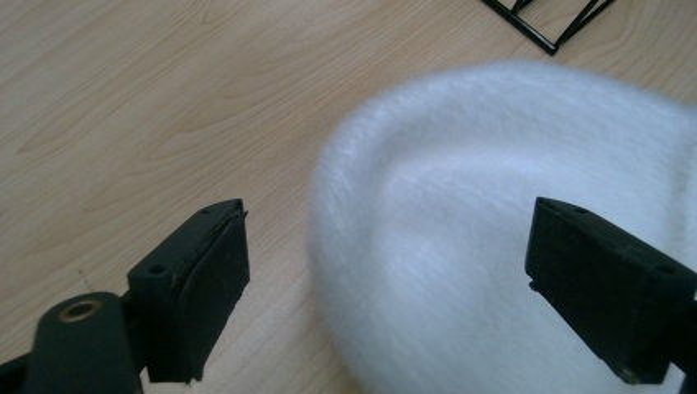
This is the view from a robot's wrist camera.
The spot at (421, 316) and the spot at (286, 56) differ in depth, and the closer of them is the spot at (421, 316).
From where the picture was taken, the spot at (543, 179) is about 18.0 centimeters away.
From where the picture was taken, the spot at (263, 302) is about 16.6 centimeters away.
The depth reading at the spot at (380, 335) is 16.0 centimeters.
